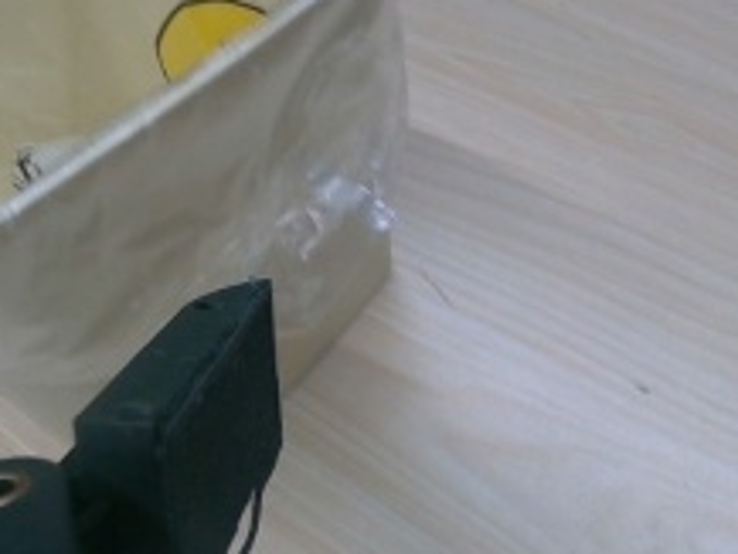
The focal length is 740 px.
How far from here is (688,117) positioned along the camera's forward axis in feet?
1.15

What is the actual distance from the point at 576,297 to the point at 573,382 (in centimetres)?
4.0

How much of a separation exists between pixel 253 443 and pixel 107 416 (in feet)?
0.08

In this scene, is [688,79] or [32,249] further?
[688,79]

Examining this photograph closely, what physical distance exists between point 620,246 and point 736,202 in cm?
6.1

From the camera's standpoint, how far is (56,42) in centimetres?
30.5

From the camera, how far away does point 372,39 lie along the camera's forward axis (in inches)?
7.85

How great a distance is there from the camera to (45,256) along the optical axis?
15.8cm

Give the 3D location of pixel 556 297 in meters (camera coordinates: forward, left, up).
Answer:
(0.296, -0.077, -0.008)

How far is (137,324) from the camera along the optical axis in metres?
0.19

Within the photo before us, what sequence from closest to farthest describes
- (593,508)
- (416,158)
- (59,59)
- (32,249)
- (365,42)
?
(32,249) < (365,42) < (593,508) < (59,59) < (416,158)

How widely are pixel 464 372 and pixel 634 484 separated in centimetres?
7.3

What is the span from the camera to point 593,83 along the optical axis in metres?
0.37

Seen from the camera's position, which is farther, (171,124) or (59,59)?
(59,59)

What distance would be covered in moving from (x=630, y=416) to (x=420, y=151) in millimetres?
161

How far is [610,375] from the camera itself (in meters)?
0.27

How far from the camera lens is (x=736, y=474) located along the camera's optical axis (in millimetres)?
243

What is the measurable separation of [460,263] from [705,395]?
11.1 centimetres

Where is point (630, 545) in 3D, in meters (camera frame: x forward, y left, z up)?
(0.234, -0.086, -0.088)

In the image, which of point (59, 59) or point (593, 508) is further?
point (59, 59)

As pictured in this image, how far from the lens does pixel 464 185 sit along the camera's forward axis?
338mm

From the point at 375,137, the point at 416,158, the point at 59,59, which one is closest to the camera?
the point at 375,137

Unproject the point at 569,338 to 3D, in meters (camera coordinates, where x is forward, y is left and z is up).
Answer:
(0.283, -0.079, -0.024)
